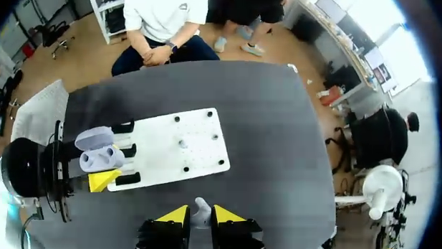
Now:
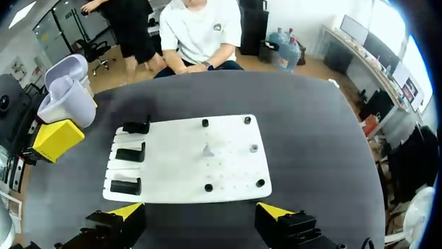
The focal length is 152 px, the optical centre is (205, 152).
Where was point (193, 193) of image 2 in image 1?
[176, 174]
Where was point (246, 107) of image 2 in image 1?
[210, 97]
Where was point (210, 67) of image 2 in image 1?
[175, 48]
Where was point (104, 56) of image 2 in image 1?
[63, 36]
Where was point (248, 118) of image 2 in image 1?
[210, 112]
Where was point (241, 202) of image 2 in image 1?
[209, 175]
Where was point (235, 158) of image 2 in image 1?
[202, 145]
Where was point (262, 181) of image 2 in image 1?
[222, 161]
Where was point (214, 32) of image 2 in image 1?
[180, 11]
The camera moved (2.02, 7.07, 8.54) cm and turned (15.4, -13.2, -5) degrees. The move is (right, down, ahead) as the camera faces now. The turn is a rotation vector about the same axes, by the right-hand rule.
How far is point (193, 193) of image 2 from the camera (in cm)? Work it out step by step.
In image 1: (176, 174)
Lens distortion: small
Without the rotation = (176, 174) rotated by (-15.4, 13.2, 5) degrees = (207, 216)
Parallax in y = 216 - 193 = 23 px
Pixels from centre = 216 - 152 = 64 px
Depth = (focal length * move down - pixels from centre * move ahead) / parallax = (152 * 7.07 - 64 * 8.54) / 23 = (1074.64 - 546.56) / 23 = 528.08 / 23 = 23.0 cm
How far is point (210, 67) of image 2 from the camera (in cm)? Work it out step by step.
In image 1: (175, 48)
Lens distortion: too large to triangulate
Depth by eye ≈ 64.4 cm
